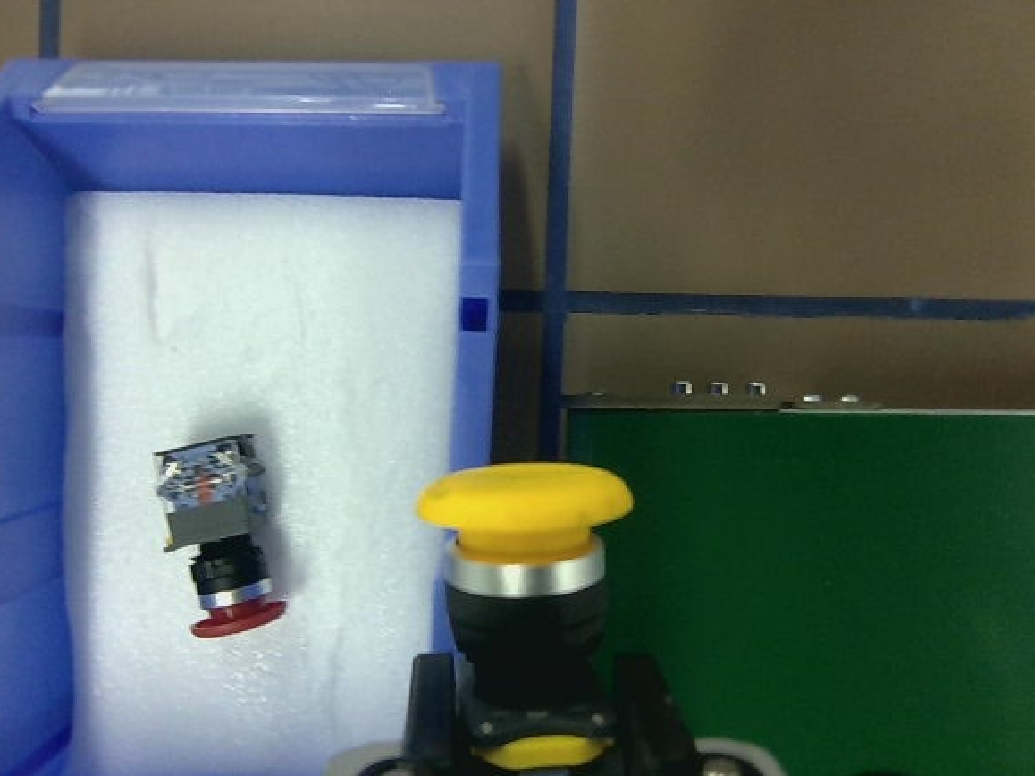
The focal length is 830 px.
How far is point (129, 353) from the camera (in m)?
0.35
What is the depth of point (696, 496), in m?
0.31
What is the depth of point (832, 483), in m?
0.31
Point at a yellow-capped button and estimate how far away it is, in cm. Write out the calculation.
Pixel: (521, 512)
Edge pixels: (419, 513), (624, 513)
Size in pixels = 624 - 419 = 205 px
Actual size ~ 3.7 cm
Depth = focal length * actual size / size in pixels = 830 * 3.7 / 205 = 15.0 cm
